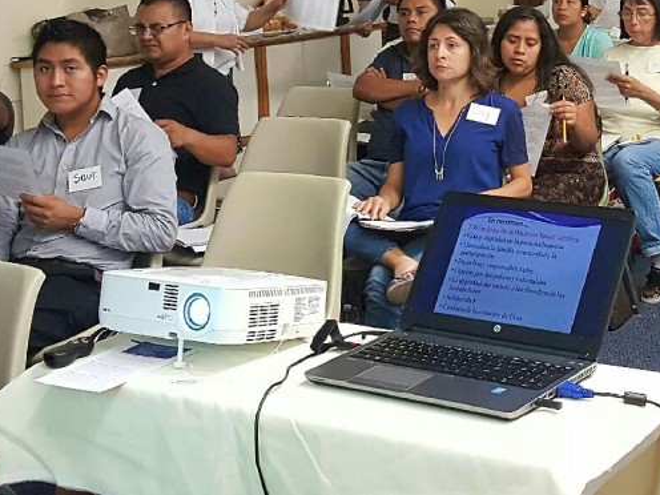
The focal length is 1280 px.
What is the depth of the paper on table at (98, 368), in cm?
213.9
